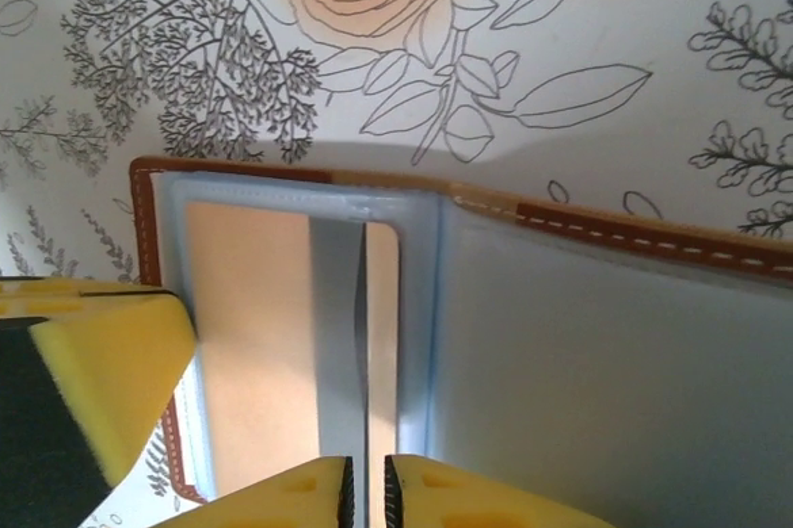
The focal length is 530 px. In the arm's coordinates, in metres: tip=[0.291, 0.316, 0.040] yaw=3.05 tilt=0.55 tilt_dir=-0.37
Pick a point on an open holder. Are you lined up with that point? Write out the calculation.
Open holder: pixel (603, 386)
Where the gripper would land: (405, 437)
Offset right in the picture: about 0.034 m
Offset up in the picture: about 0.017 m
Picture right, in the arm's axes = (cos(yaw), sin(yaw)) = (cos(3.05), sin(3.05)) = (-0.996, 0.091)
Picture up, in the arm's axes = (-sin(yaw), cos(yaw)) = (-0.091, -0.996)
Move = offset right * picture right + offset up * picture up = 0.034 * (-0.996, 0.091) + 0.017 * (-0.091, -0.996) = (-0.035, -0.014) m
New position = tip + move = (0.291, 0.316) + (-0.035, -0.014) = (0.256, 0.302) m
Distance to move = sqrt((-0.035)^2 + (-0.014)^2) = 0.038 m
Lined up (within 0.02 m)? 0.038 >= 0.02, so no
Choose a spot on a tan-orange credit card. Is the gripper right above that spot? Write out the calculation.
Tan-orange credit card: pixel (251, 331)
Where the gripper would land: (405, 437)
Offset right in the picture: about -0.038 m
Offset up in the picture: about 0.016 m
Picture right, in the arm's axes = (cos(yaw), sin(yaw)) = (cos(3.05), sin(3.05)) = (-0.996, 0.091)
Picture up, in the arm's axes = (-sin(yaw), cos(yaw)) = (-0.091, -0.996)
Move = offset right * picture right + offset up * picture up = -0.038 * (-0.996, 0.091) + 0.016 * (-0.091, -0.996) = (0.036, -0.019) m
New position = tip + move = (0.291, 0.316) + (0.036, -0.019) = (0.327, 0.297) m
Distance to move = sqrt(0.036^2 + (-0.019)^2) = 0.041 m
Lined up (within 0.02 m)? 0.041 >= 0.02, so no
